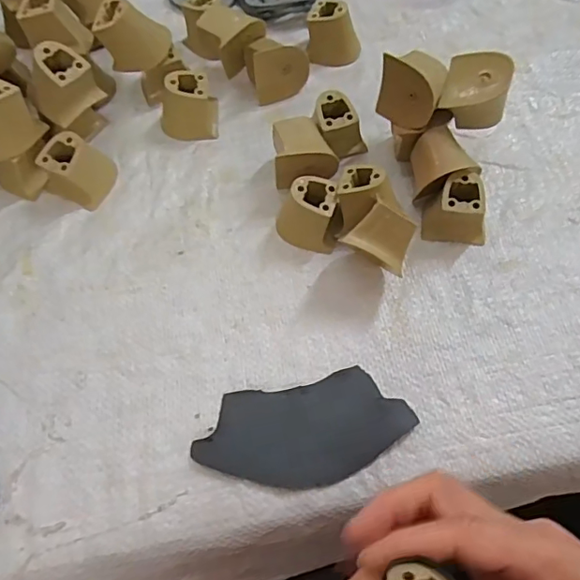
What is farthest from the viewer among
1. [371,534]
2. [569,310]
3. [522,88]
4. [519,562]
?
[522,88]

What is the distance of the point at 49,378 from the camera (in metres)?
0.335

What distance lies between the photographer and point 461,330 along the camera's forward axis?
0.332m

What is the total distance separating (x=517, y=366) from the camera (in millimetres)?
318

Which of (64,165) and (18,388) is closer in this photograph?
(18,388)

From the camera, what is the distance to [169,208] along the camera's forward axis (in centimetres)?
38.8

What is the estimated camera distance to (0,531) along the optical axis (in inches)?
11.53

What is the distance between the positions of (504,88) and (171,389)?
0.290 metres

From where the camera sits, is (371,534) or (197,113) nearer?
(371,534)

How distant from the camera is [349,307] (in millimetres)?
345

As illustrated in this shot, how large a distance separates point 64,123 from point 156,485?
26.4 cm

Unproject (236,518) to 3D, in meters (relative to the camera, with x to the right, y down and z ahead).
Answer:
(-0.029, 0.128, 0.291)

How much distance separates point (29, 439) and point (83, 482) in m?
0.043

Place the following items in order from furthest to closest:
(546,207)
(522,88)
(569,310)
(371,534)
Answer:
(522,88)
(546,207)
(569,310)
(371,534)

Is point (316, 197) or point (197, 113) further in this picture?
point (197, 113)

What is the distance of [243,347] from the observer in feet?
1.108

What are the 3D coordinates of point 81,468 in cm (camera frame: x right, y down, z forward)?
(-12.0, 10.3, 30.7)

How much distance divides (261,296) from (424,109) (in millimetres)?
166

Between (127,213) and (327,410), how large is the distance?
20.5 cm

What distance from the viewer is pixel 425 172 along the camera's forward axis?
36.0cm

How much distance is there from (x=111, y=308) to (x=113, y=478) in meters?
0.110

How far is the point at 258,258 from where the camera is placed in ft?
1.202

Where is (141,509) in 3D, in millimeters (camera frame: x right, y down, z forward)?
(-83, 123, 295)
